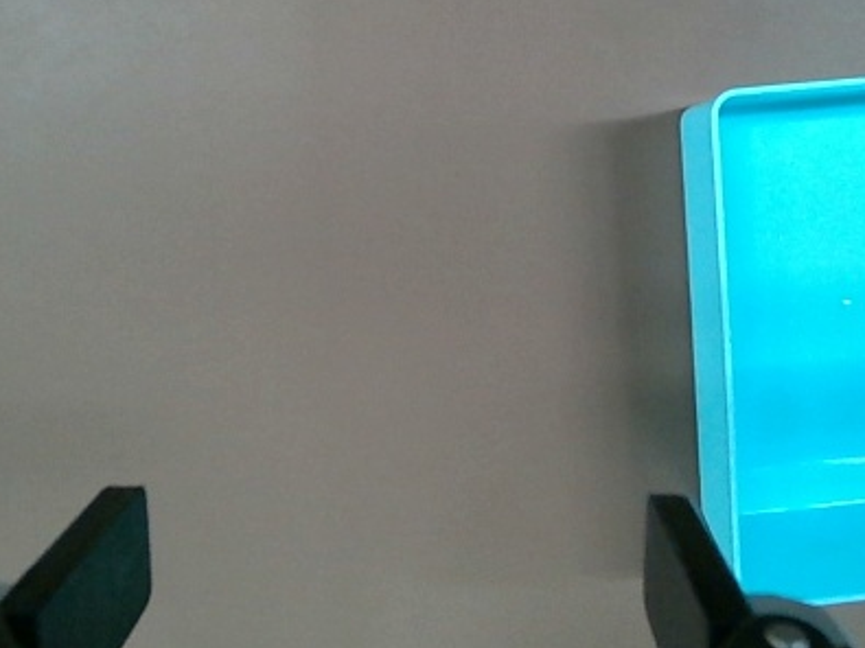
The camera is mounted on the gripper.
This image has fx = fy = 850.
Estimate the left/right move needed to align the gripper with the bin at x=701, y=331.
=> Right by 0.175 m
Report the distance the bin at x=701, y=331 lies ahead of the fingertips along the gripper's heading.
=> 0.393 m
